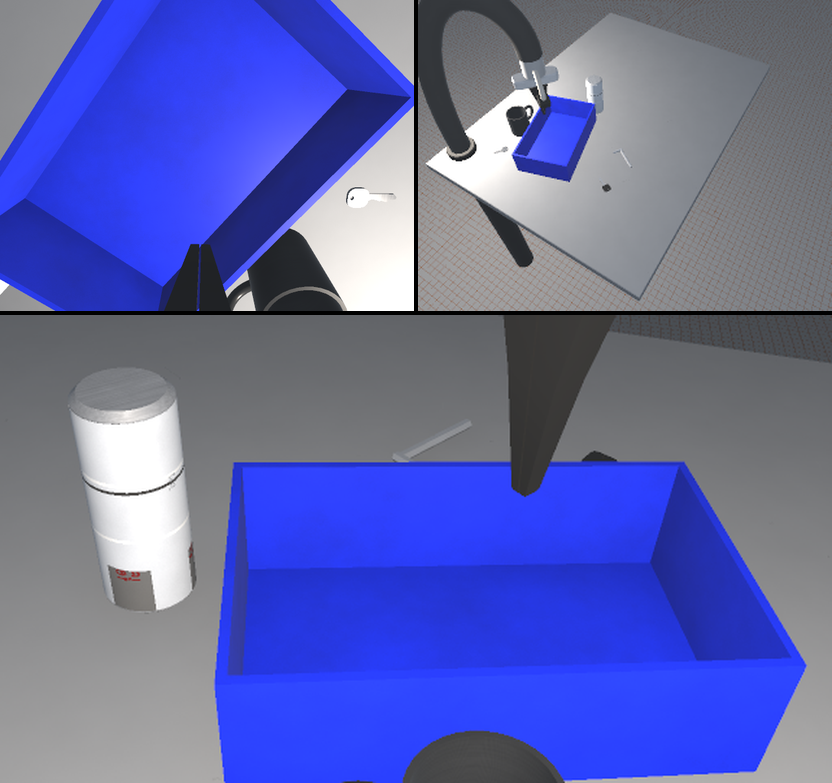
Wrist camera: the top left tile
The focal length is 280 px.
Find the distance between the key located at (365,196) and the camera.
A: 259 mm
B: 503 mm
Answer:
A
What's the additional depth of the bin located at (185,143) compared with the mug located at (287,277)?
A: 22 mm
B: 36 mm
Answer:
B
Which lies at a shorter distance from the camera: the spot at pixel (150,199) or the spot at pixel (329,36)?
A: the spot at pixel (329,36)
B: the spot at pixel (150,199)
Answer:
A
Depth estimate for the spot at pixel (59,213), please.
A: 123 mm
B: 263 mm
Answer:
B
